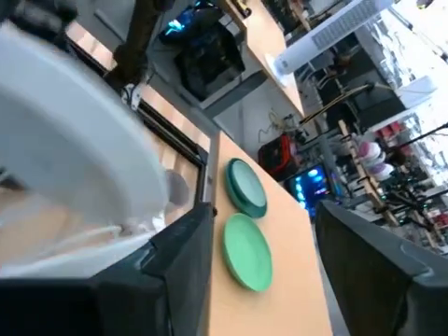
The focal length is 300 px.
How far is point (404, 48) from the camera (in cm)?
497.1
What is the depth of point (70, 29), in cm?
81.4
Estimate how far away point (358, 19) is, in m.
1.957
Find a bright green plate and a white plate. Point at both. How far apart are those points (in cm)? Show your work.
Bright green plate: at (246, 252), depth ≈ 98.0 cm
White plate: at (45, 117), depth ≈ 21.8 cm
Gap in the image plane ≈ 36.5 cm
Depth gap = 98.0 − 21.8 = 76.2 cm
Straight-line distance = √(gap in the image plane² + depth gap²) = √(36.5² + 76.2²) = 84.5 cm
